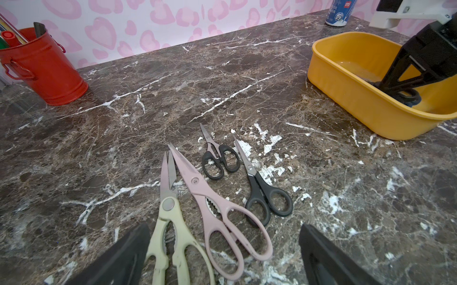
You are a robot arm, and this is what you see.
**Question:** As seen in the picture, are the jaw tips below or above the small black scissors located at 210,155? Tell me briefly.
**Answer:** In the picture, the jaw tips are below the small black scissors located at 210,155.

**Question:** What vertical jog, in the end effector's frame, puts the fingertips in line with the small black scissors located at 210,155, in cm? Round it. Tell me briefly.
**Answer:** The gripper should go 5 cm down.

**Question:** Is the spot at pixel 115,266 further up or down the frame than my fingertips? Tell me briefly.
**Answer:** In the frame, the spot at pixel 115,266 appears further down.

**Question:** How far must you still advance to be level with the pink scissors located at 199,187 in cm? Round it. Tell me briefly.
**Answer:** 11 cm or so.

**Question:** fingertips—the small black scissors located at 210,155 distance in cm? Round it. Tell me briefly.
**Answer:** I'd put it at 17 cm.

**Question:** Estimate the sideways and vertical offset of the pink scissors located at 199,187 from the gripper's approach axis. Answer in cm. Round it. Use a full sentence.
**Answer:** It's 3 cm to the left and 7 cm down in the gripper's frame.

